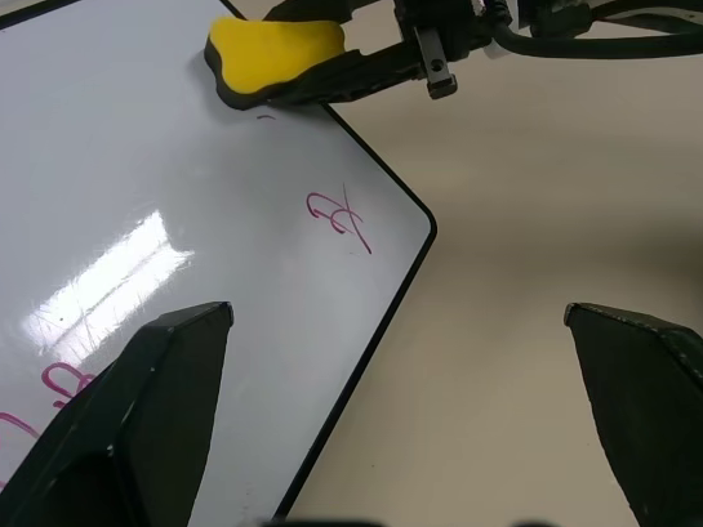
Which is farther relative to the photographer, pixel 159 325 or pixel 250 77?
pixel 250 77

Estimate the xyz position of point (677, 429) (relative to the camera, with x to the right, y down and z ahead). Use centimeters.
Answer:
(4.5, 2.3, 6.8)

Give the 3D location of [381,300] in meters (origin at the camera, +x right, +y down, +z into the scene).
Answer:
(0.014, 0.018, 0.239)

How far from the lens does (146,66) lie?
216 mm

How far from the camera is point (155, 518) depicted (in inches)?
2.58

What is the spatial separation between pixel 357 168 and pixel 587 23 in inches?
4.69

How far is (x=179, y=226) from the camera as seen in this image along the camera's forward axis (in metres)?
0.20

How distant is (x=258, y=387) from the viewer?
0.19 meters

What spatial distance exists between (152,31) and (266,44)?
1.93 inches

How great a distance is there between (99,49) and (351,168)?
12.1cm

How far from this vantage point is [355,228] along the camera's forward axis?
247mm

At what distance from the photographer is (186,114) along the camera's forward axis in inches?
8.53

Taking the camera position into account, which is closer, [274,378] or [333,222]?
[274,378]

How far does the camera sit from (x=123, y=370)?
68 millimetres

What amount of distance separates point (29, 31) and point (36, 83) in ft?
0.08

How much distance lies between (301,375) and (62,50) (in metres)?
0.15

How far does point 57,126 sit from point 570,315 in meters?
0.18

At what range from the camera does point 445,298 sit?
0.26 meters

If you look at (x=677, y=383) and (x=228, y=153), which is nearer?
(x=677, y=383)

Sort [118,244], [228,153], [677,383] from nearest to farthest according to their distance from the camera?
[677,383] → [118,244] → [228,153]

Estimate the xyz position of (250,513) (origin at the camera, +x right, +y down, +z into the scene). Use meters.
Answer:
(-0.034, 0.084, 0.169)

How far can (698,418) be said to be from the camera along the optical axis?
2.54 inches

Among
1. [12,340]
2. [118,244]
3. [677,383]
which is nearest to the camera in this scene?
[677,383]
